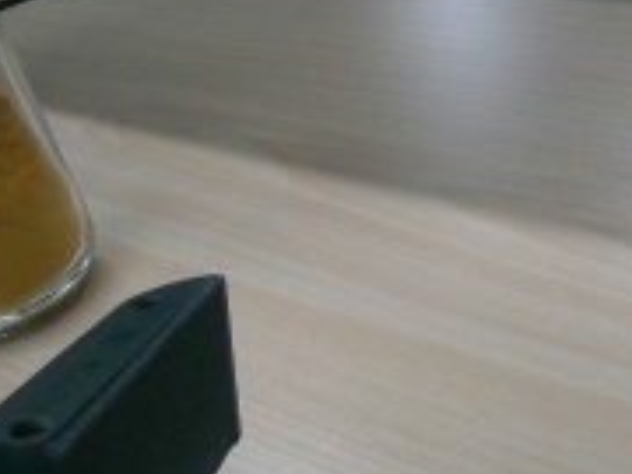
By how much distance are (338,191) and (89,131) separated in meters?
0.150

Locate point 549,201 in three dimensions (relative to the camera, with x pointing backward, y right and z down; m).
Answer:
(-0.271, 0.085, -0.013)

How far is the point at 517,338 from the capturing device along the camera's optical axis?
0.707 feet

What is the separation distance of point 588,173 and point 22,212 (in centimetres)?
19.3

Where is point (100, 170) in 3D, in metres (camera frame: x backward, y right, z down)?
(-0.360, -0.092, -0.029)

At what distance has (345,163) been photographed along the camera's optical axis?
32.4 cm

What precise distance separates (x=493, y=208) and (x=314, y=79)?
16.4 centimetres

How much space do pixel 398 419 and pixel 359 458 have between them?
0.015m

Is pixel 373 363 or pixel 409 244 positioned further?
pixel 409 244

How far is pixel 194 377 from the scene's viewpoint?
9.1 centimetres

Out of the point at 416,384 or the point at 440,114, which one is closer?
the point at 416,384

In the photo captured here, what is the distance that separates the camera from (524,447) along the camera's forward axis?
0.600 feet

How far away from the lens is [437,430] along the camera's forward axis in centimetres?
19.4

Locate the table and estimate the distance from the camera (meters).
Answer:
(570, 366), 0.201 meters

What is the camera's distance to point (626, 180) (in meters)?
0.273

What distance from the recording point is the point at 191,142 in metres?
0.367

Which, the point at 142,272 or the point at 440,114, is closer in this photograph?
the point at 142,272

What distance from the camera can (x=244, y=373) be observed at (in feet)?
0.743
